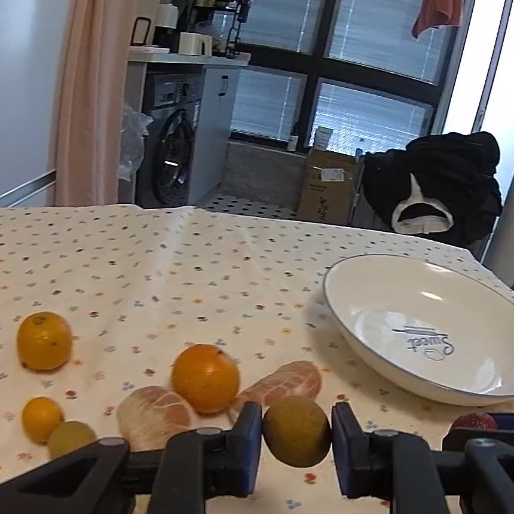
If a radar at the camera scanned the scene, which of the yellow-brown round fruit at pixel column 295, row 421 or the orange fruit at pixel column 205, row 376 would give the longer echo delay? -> the orange fruit
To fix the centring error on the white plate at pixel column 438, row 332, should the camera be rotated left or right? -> right
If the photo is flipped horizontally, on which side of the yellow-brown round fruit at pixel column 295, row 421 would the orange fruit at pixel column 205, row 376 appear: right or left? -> right
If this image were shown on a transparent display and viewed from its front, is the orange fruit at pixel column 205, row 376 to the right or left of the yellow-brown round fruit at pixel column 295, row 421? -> left
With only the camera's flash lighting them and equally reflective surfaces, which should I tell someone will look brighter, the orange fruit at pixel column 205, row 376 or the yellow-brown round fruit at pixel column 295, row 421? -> the yellow-brown round fruit
